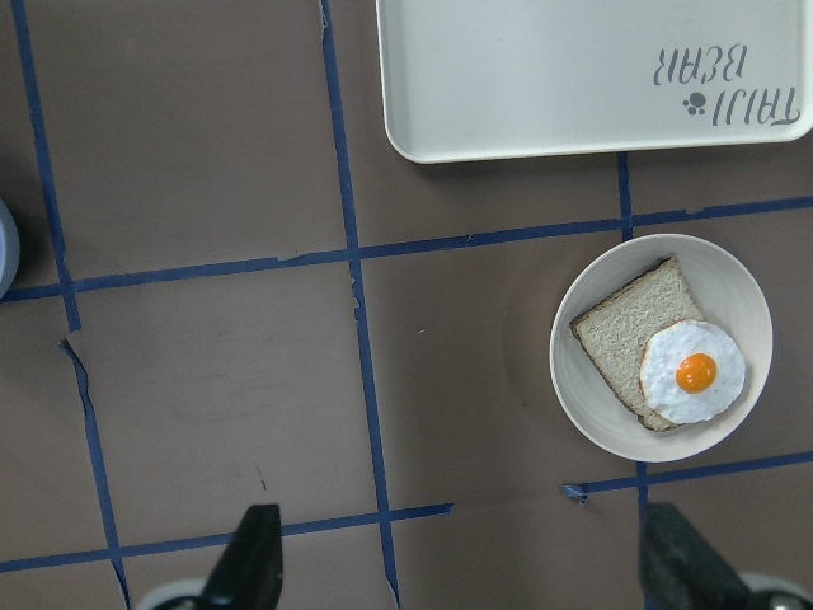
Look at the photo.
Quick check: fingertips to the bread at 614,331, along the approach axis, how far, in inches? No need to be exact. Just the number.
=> 14
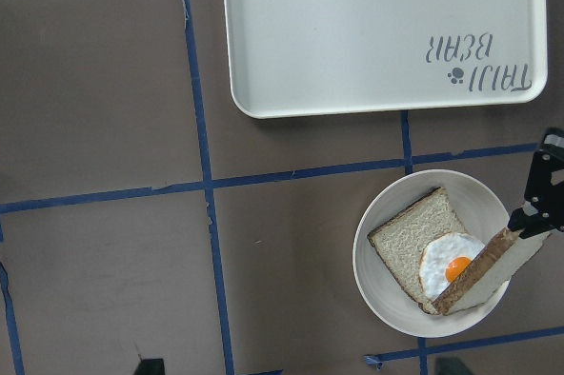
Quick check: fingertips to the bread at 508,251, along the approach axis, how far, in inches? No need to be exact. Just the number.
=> 10
